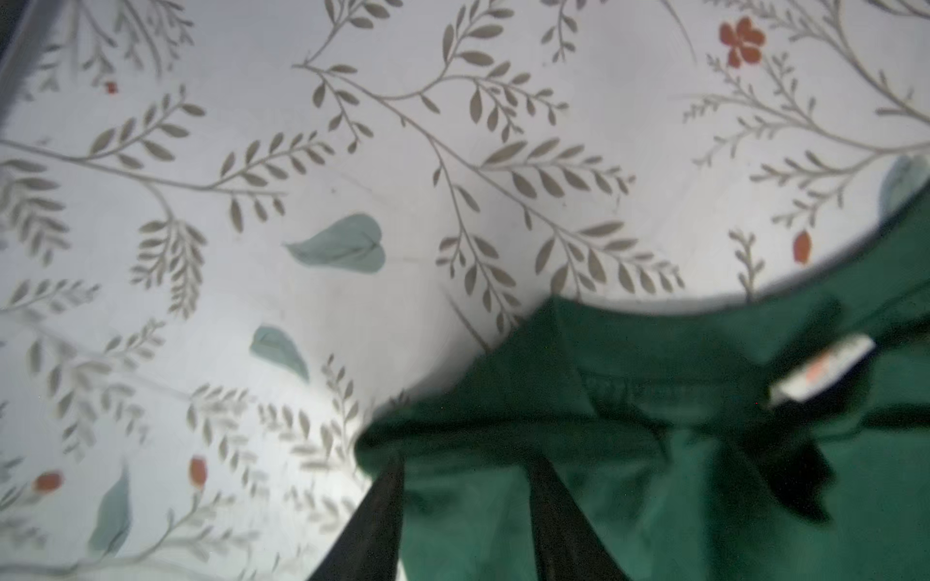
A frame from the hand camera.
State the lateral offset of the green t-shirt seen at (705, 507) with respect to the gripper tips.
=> Right 7.9 cm.
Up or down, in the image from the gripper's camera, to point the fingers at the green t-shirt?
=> Down.
